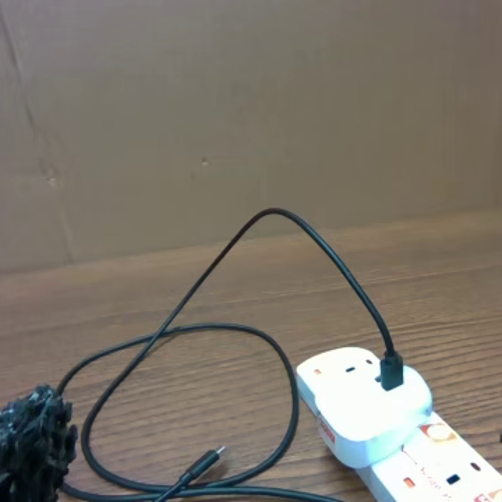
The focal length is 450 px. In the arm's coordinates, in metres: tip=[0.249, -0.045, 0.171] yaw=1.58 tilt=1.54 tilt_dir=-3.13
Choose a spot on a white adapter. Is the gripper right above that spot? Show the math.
White adapter: pixel (368, 417)
Where the gripper would land: below the picture
Gap right in the picture ≈ 0.032 m
Gap up in the picture ≈ 0.123 m
Picture right, in the arm's axes = (cos(yaw), sin(yaw)) = (cos(1.58), sin(1.58)) = (-0.009, 1.000)
Picture up, in the arm's axes = (-sin(yaw), cos(yaw)) = (-1.000, -0.009)
Move = gap right × picture right + gap up × picture up = 0.032 × (-0.009, 1.000) + 0.123 × (-1.000, -0.009) = (-0.123, 0.031) m
New position = tip + move = (0.249, -0.045) + (-0.123, 0.031) = (0.126, -0.014) m
Distance to move = √((-0.123)² + 0.031²) = 0.127 m
Lined up (within 0.02 m)? 0.127 ≥ 0.02, so no
